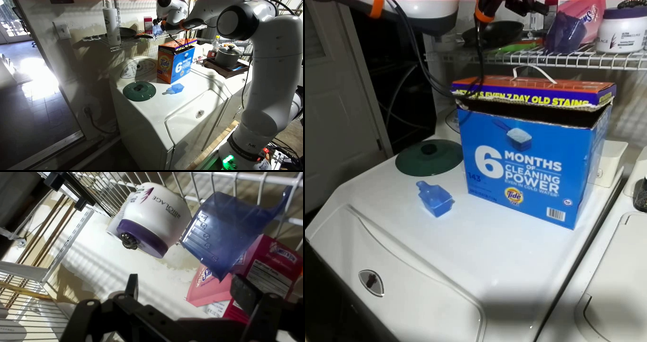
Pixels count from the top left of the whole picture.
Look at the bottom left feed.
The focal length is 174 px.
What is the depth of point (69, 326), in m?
0.088
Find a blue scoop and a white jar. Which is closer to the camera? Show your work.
Blue scoop: pixel (227, 228), depth: about 18.5 cm
White jar: pixel (156, 214), depth: about 24.6 cm
Depths: 18.5 < 24.6
Closer to the camera: blue scoop
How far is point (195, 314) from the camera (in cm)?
46.4
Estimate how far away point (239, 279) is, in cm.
14.5
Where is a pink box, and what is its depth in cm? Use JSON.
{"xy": [279, 250], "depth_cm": 21.8}
